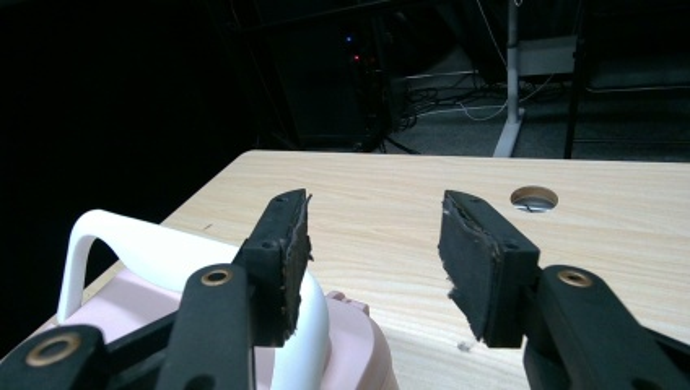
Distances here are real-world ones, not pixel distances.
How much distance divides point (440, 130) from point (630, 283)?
160.8 cm

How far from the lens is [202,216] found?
574 mm

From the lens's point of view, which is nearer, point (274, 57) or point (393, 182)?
point (393, 182)

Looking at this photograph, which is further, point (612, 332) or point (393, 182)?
point (393, 182)

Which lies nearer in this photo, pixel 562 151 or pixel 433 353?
pixel 433 353

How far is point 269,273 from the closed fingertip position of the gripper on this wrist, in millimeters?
48

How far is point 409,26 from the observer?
200.8cm

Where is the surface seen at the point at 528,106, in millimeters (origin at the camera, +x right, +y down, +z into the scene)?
(932, -448, 1787)

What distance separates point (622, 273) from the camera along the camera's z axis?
1.021 feet

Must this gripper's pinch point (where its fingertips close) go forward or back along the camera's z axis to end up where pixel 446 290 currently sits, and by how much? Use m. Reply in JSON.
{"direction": "forward", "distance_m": 0.234}

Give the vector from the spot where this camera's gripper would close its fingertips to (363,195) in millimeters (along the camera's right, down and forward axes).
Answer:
(19, -5, 391)

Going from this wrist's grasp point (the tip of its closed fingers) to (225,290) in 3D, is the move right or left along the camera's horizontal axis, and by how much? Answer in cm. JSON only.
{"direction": "left", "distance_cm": 3.0}

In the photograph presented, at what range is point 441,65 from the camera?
2134 mm

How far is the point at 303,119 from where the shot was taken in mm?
1717

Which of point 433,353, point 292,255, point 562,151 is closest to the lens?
point 292,255

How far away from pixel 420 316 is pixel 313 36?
4.522ft

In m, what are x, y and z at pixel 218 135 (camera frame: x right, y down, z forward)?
(-0.378, -0.177, 1.064)

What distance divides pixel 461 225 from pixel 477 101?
6.854 feet

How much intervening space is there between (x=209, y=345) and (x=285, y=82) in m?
1.666

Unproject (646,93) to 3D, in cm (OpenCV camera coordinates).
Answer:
(83.5, -28.0, 97.0)

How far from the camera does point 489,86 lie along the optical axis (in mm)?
2025

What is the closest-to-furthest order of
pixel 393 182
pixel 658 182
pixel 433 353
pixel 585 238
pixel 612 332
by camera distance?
pixel 612 332, pixel 433 353, pixel 585 238, pixel 658 182, pixel 393 182

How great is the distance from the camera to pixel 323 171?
589 millimetres

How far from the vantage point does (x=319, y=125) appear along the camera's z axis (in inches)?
67.72

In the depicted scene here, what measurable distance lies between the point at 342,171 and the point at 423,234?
0.668ft

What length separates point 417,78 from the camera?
223.3cm

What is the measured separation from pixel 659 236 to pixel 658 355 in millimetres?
381
